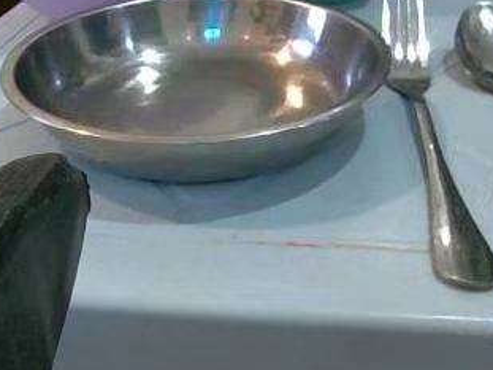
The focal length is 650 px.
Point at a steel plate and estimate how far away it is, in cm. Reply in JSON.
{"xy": [197, 78], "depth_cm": 30.9}
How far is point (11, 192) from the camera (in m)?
0.082
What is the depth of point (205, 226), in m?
0.217
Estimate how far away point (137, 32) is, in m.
0.328
